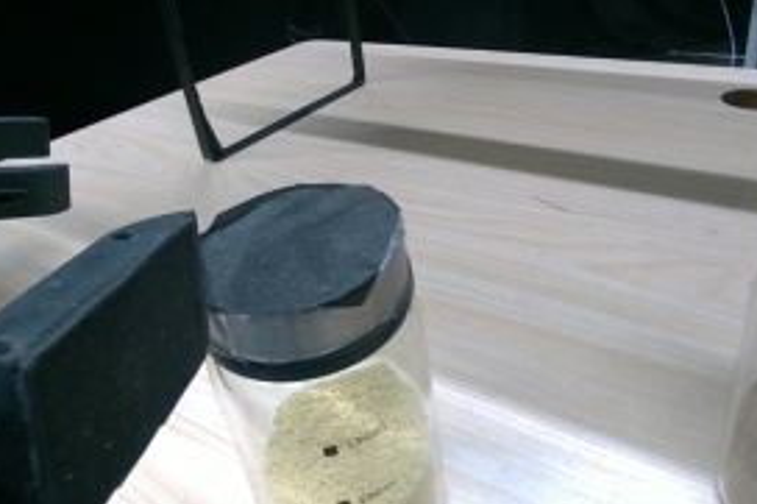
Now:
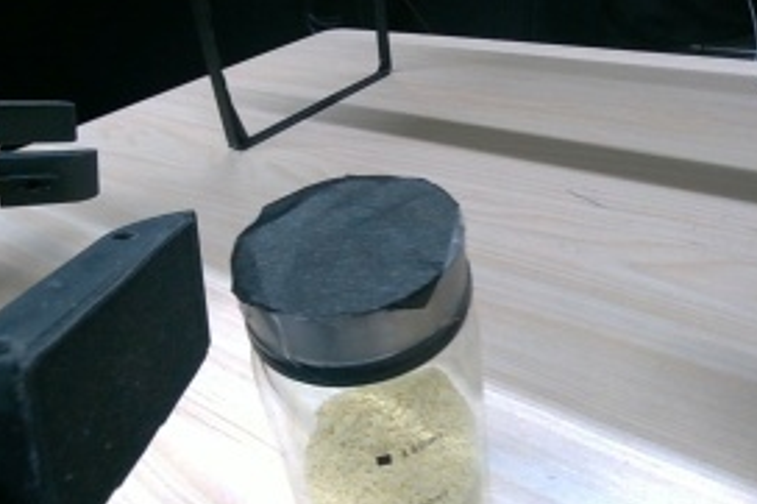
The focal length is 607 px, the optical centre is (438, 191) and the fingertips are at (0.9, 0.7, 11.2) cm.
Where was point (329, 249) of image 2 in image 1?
[275, 253]
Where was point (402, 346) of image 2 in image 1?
[343, 341]
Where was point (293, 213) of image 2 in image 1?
[243, 220]
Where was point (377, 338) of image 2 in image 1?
[318, 334]
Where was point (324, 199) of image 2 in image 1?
[274, 206]
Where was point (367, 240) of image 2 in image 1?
[311, 243]
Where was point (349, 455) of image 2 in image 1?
[307, 451]
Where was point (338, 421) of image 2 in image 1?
[295, 419]
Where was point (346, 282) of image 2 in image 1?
[288, 283]
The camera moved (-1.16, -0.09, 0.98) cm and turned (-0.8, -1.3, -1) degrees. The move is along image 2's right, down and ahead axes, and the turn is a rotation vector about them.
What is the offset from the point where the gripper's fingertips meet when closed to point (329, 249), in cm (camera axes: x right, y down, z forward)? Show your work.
Same point in image 1: (275, 253)
Lens distortion: small
Without the rotation = (275, 253) rotated by (0.8, 1.3, 1) degrees = (289, 241)
Parallax in x = 289 - 329 = -40 px
Pixels from centre = 289 - 438 = -149 px
Depth = (focal length × move right - pixels from centre × move ahead) / parallax = (607 × (-1.16) - (-149) × 0.98) / (-40) = (-704.12 - (-146.02)) / (-40) = -558.1 / (-40) = 14.0 cm
Right of the camera = (x - centre x) × depth / focal length = (329 - 438) × 14.0 / 607 = -2.5 cm
Down from the camera = (y - centre y) × depth / focal length = (249 - 191) × 14.0 / 607 = 1.3 cm
From the fingertips = (right, down, depth) - fingertips = (-2.5, 1.3, 14.0) - (0.9, 0.7, 11.2) = (-3.4, 0.6, 2.8) cm
Would closing now pinch that exact spot? no
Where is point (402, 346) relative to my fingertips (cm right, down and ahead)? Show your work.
Same point in image 1: (343, 341)
Lens distortion: small
Without the rotation = (343, 341) rotated by (0.8, 1.3, 1) degrees = (355, 330)
Parallax in x = 355 - 402 = -47 px
Pixels from centre = 355 - 438 = -83 px
Depth = (focal length × move right - pixels from centre × move ahead) / parallax = (607 × (-1.16) - (-83) × 0.98) / (-47) = (-704.12 - (-81.34)) / (-47) = -622.78 / (-47) = 13.3 cm
Right of the camera = (x - centre x) × depth / focal length = (402 - 438) × 13.3 / 607 = -0.8 cm
Down from the camera = (y - centre y) × depth / focal length = (346 - 191) × 13.3 / 607 = 3.4 cm
From the fingertips = (right, down, depth) - fingertips = (-0.8, 3.4, 13.3) - (0.9, 0.7, 11.2) = (-1.7, 2.7, 2.1) cm
Would closing now pinch that exact spot? no
